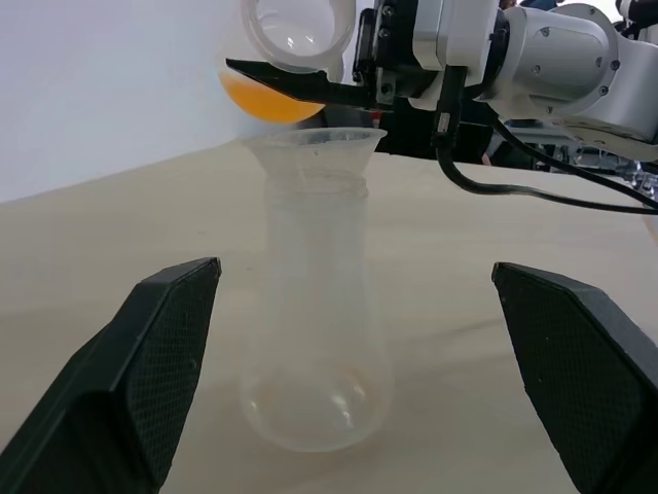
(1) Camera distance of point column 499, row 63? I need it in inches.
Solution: 8.0 inches
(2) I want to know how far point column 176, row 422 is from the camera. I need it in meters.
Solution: 0.073 meters
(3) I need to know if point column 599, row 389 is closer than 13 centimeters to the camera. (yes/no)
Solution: yes
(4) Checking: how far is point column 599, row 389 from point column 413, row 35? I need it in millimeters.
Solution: 163 millimeters
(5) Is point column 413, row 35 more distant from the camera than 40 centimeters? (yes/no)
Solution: no
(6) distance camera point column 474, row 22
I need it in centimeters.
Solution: 16.2 centimeters
